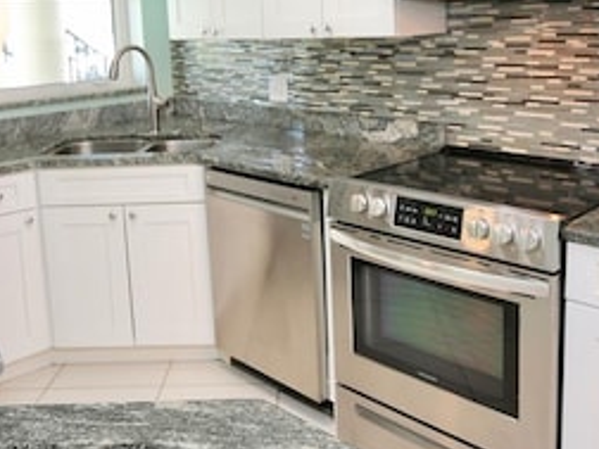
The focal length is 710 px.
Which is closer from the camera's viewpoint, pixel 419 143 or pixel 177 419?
pixel 177 419

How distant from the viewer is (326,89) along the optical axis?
10.3 ft

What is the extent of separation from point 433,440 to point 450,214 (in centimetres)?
71

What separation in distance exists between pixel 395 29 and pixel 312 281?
0.93m

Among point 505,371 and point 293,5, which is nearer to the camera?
point 505,371

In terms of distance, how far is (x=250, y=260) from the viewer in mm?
2739

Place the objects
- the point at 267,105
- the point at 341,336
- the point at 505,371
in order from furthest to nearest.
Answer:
the point at 267,105 > the point at 341,336 > the point at 505,371

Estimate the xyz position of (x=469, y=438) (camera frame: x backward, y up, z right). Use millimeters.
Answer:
(-2131, -595, 486)

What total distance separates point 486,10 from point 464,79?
27cm

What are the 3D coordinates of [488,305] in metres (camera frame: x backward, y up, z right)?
(-1.98, -0.21, 0.52)

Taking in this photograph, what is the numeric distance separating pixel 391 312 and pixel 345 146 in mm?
880

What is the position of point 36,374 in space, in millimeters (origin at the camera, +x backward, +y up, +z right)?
(-3141, -617, -1119)

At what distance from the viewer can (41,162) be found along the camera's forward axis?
2895 millimetres

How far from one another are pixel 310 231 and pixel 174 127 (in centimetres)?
148

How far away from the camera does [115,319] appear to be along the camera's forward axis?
10.0 ft

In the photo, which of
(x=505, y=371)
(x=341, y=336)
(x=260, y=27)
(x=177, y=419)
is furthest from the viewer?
(x=260, y=27)

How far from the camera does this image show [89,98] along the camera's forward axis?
3.62 meters

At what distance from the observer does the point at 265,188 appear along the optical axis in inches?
102

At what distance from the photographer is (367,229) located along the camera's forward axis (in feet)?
7.36

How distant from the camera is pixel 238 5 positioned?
9.80ft

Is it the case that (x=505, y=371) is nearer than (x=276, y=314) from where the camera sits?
Yes

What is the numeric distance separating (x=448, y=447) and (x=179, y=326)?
129 centimetres

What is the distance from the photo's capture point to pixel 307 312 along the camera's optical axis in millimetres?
2577
